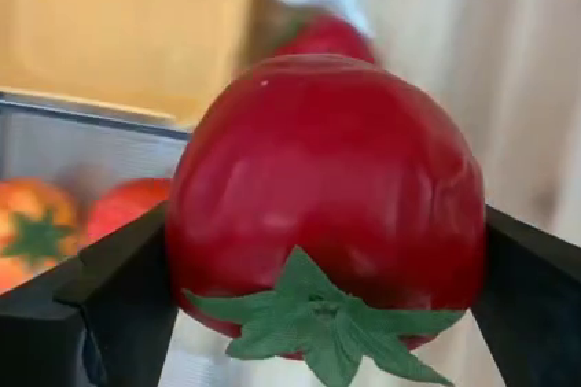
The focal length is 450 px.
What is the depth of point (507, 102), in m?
0.273
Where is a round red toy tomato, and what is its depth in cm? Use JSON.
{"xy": [327, 180], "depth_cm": 7.0}
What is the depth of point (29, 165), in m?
0.340
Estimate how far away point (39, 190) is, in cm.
30.2
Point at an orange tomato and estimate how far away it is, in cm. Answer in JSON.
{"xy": [14, 231], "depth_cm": 27.9}
